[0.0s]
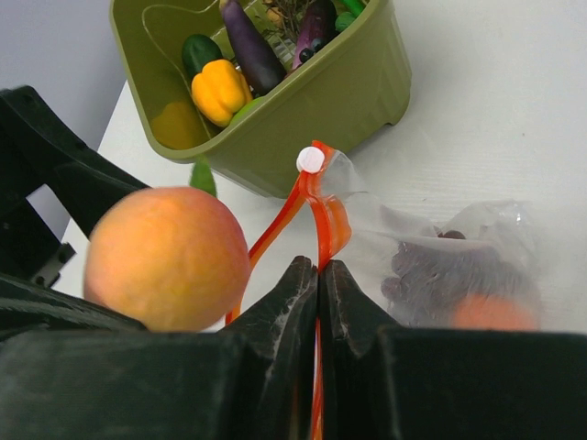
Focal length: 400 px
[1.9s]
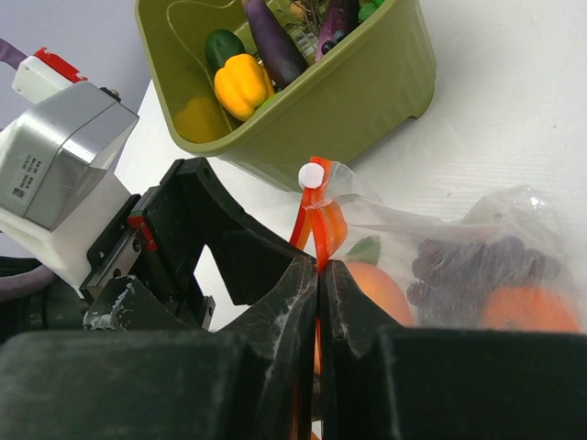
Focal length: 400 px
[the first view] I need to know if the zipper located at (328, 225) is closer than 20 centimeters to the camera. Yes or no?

Yes.

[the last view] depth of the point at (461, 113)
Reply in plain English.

Approximately 41.4 centimeters.

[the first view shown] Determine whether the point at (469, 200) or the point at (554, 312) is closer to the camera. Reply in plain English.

The nearer one is the point at (554, 312).

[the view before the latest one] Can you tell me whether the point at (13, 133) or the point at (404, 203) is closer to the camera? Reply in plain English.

The nearer one is the point at (13, 133).

